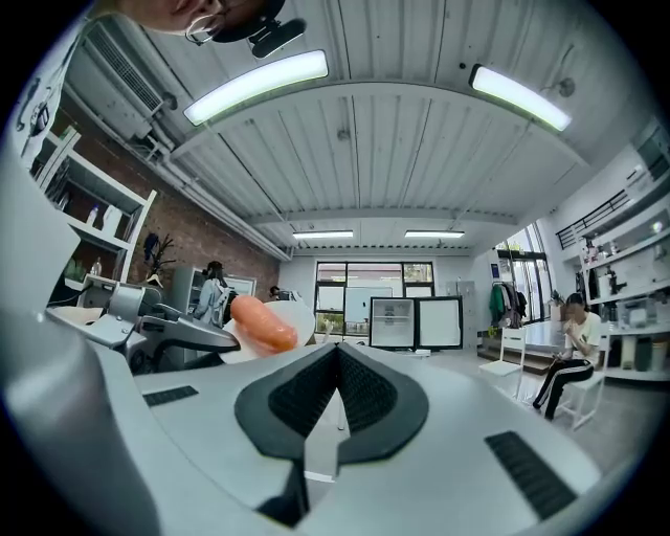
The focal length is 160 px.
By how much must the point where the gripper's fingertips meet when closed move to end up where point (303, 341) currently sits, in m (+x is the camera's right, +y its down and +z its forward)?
(-0.030, 0.032, 0.057)

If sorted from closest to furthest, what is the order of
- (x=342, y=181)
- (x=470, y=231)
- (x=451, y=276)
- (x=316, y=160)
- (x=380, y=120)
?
(x=380, y=120) < (x=316, y=160) < (x=342, y=181) < (x=470, y=231) < (x=451, y=276)

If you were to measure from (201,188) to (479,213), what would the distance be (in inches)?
189.73

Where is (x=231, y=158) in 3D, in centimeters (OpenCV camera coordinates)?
(-137.6, -140.9, 162.7)

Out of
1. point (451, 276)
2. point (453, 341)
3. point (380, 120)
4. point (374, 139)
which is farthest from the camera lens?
point (451, 276)

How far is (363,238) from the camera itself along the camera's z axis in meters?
3.966

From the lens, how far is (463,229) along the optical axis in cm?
310.2

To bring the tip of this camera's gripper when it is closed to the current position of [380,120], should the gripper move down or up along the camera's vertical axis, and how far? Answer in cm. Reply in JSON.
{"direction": "up", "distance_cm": 154.4}

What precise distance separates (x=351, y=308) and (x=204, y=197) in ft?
12.469

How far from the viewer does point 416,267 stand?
449.9 cm

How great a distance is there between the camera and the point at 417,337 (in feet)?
3.988

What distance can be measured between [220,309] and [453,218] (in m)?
3.803

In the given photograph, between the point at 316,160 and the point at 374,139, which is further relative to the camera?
the point at 316,160

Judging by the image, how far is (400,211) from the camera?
2612 millimetres

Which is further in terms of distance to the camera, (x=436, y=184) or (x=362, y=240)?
(x=362, y=240)

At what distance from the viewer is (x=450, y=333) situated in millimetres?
1088

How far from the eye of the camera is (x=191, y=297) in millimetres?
1533

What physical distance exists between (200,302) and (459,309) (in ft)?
8.398

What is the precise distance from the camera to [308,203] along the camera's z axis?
8.857 feet

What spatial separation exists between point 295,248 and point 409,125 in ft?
14.026

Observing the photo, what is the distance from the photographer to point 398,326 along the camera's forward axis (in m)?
1.498

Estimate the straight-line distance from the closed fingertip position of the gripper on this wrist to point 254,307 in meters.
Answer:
0.136

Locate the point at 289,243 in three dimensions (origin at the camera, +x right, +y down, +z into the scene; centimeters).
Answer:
(-137.1, -64.6, 449.3)

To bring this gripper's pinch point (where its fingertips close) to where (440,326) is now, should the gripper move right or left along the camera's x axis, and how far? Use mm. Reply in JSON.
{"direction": "right", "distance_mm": 882}

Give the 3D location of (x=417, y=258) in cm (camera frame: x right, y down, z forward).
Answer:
(245.1, -22.6, 450.0)

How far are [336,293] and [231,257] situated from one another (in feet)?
9.744

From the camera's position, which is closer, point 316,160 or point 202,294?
point 202,294
